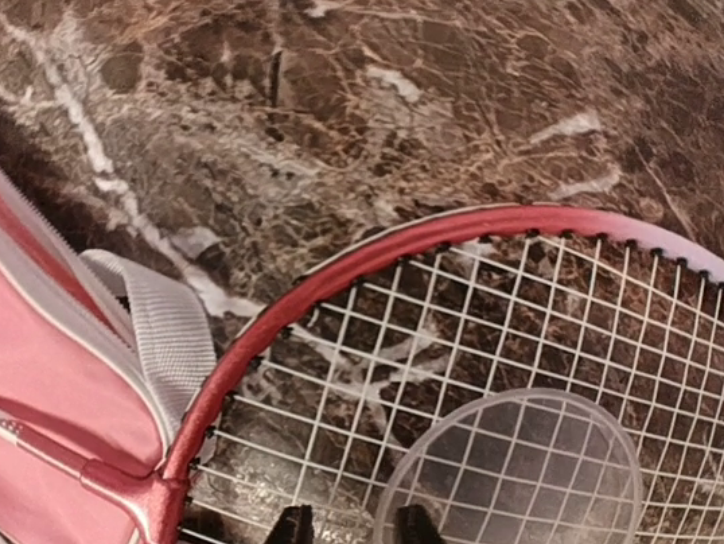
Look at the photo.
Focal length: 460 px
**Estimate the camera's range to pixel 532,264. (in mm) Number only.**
115

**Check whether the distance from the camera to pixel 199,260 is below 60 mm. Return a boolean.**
False

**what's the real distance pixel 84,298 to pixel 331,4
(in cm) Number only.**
10.3

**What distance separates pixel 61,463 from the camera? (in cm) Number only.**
9.4

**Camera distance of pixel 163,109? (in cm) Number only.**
11.7

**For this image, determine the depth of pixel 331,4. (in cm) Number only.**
11.5

